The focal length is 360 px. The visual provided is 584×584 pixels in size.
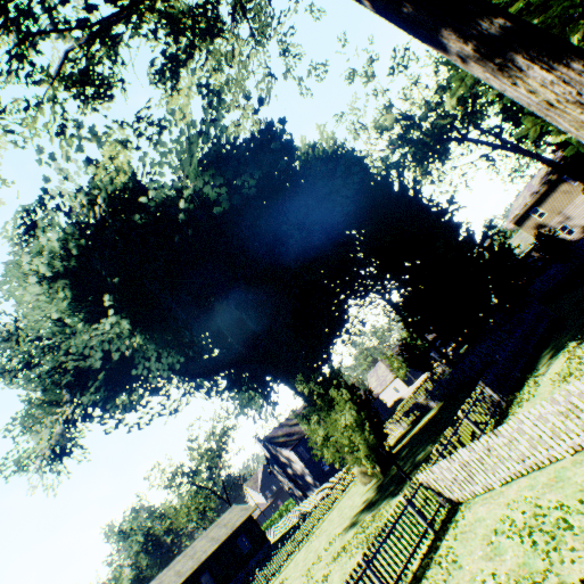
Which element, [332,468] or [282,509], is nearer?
[332,468]

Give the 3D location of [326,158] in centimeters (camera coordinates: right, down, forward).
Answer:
(303, -1240, 3343)

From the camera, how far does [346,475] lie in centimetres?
3773

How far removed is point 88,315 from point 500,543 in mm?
20864

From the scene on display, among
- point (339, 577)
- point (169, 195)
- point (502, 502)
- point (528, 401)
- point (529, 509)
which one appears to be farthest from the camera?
point (169, 195)

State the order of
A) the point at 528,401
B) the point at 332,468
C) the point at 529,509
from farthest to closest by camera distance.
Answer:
the point at 332,468 > the point at 528,401 > the point at 529,509

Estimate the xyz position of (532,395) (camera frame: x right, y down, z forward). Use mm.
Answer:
(9268, 3976, 15102)

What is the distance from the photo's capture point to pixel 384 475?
86.0 feet

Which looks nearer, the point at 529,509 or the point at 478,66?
the point at 478,66

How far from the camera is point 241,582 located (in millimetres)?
43396

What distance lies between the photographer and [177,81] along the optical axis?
657cm

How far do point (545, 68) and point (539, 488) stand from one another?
384 inches

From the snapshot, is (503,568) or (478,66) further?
(503,568)

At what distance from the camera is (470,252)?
95.8ft

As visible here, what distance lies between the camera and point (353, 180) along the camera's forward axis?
31894 millimetres

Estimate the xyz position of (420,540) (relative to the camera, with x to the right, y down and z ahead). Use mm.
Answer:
(3936, 7685, 12045)

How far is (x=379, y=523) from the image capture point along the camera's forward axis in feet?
59.4

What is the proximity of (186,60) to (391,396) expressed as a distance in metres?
77.3

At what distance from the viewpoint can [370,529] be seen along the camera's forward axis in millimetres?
18424

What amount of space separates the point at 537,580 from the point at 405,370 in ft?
204

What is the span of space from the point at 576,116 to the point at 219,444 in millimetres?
71064

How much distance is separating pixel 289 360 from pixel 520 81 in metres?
29.7

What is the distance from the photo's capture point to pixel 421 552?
11.8m
